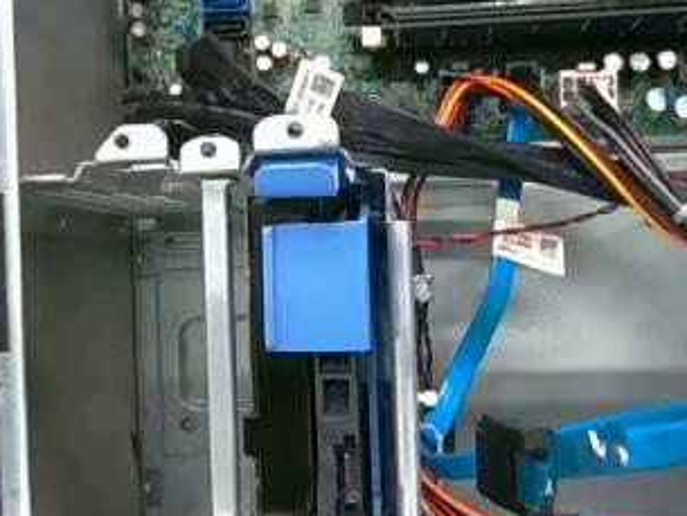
Q: For this photo, is the spot at column 404, row 411 or the spot at column 663, row 262 closer to the camera?
A: the spot at column 404, row 411
Q: quick q: the blue-framed silver disk at pixel column 320, row 386 under 8 centimetres from the cam?
A: no
Q: the camera and the spot at column 636, row 93 less than 50 centimetres apart?
A: yes
